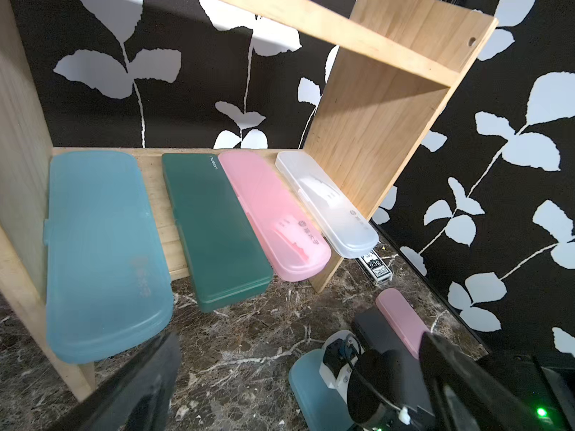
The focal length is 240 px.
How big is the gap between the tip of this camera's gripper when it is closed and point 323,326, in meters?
0.420

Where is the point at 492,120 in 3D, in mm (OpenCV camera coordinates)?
(502, -218, 553)

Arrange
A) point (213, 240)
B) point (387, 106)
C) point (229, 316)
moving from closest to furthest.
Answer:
1. point (213, 240)
2. point (387, 106)
3. point (229, 316)

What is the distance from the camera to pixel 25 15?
322mm

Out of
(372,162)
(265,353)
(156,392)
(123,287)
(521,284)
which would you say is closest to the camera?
(156,392)

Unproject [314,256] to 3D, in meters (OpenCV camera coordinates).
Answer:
(0.031, 0.043, 0.275)

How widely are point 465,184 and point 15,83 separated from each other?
0.809 meters

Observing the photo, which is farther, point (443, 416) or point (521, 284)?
point (521, 284)

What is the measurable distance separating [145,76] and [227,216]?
1.061 feet

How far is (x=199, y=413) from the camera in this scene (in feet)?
1.119

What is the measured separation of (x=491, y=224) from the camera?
0.582 metres

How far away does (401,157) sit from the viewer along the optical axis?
0.322 m

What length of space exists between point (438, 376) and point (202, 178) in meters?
0.281

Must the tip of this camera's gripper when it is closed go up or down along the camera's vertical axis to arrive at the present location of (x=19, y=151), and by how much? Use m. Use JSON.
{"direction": "up", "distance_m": 0.091}

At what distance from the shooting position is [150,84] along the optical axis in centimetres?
43.3

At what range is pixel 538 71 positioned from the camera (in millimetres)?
476

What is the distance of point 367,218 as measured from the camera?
39.0cm

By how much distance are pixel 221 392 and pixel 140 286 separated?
25.0 cm

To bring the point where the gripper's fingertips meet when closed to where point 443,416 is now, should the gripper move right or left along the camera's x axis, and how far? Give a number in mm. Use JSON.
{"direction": "right", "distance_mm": 48}

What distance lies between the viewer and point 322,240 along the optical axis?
0.967 ft

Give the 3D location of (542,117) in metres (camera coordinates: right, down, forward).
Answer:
(0.550, -0.197, 0.480)

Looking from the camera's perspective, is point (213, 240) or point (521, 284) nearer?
point (213, 240)

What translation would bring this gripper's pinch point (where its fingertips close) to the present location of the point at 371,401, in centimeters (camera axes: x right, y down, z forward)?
(6.3, 9.5, 10.1)

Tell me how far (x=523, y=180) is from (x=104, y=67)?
85.1cm

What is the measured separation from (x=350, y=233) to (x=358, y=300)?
0.941 ft

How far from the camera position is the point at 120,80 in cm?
41.0

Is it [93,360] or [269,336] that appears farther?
[269,336]
